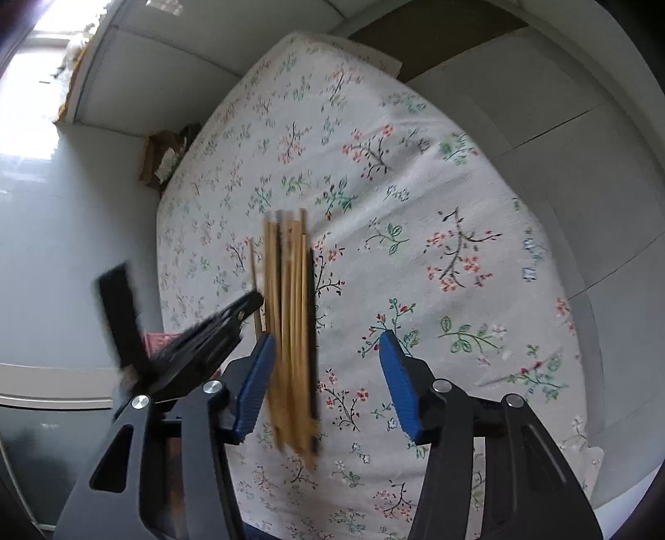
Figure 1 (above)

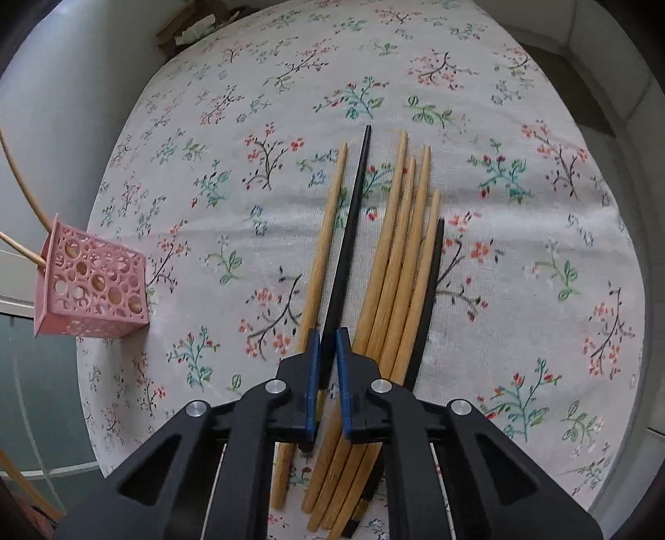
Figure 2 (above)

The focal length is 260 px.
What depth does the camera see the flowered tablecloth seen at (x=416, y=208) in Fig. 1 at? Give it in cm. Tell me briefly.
Depth: 17 cm.
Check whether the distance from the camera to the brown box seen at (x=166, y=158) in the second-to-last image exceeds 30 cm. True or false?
True.
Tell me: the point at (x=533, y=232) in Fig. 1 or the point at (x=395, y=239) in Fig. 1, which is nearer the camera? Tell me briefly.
That's the point at (x=533, y=232) in Fig. 1.
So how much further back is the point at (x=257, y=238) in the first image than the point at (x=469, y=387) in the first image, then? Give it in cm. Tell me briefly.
About 15 cm.
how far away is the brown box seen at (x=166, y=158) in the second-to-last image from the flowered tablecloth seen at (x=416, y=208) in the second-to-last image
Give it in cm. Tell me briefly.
It's about 72 cm.
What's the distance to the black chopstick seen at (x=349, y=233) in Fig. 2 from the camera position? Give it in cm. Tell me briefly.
Its depth is about 13 cm.
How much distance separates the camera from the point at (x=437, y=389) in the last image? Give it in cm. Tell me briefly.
11 cm from the camera.
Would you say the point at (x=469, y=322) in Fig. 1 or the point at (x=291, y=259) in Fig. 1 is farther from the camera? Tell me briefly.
The more distant is the point at (x=291, y=259) in Fig. 1.
